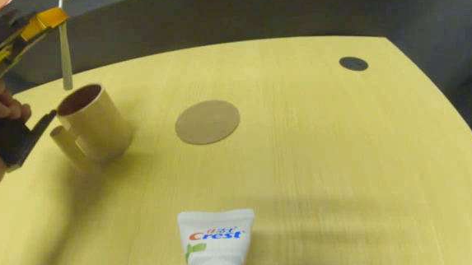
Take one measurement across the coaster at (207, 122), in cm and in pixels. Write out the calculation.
Actual size ≈ 9.4 cm
Opposite edges: (176, 132), (239, 111)
Apparent size = √((239 - 176)² + (132 - 111)²) = 66 px
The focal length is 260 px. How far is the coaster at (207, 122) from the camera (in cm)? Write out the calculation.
Distance = focal length × actual size / apparent size = 260 × 9.4 / 66 = 37.0 cm
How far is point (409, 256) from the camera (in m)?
0.195
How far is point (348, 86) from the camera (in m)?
0.371
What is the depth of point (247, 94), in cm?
39.4
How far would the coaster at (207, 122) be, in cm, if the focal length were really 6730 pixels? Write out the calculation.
Distance = focal length × actual size / apparent size = 6730 × 9.4 / 66 = 958.5 cm
